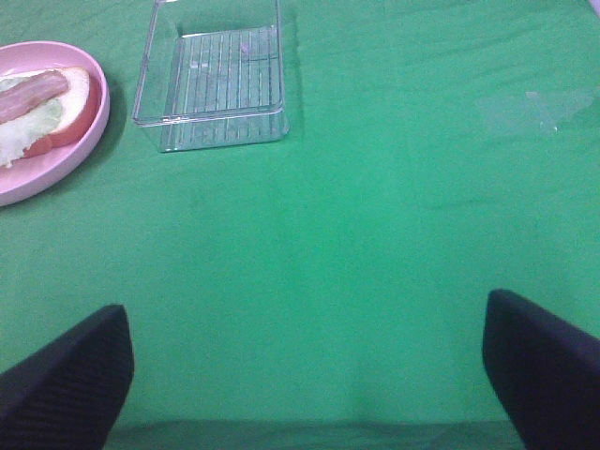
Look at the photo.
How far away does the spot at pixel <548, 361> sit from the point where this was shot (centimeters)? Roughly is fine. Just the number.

9

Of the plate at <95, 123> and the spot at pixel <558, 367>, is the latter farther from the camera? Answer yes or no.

no

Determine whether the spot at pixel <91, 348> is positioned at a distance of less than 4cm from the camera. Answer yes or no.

no

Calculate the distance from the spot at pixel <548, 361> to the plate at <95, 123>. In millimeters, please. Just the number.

426

